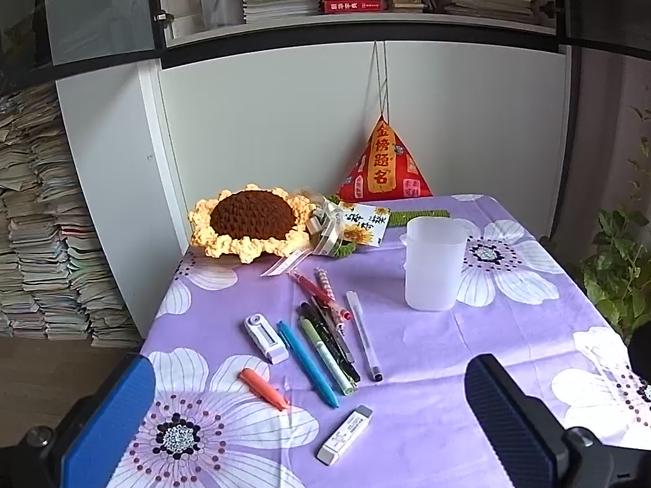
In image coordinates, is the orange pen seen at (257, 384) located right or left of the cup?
Left.
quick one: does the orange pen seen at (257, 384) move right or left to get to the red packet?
Right.
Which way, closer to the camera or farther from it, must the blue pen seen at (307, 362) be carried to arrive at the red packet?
Farther.
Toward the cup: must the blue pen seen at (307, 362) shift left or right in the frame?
Right.
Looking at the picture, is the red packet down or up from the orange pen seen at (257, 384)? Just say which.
Up.
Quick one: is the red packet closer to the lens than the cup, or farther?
Farther.
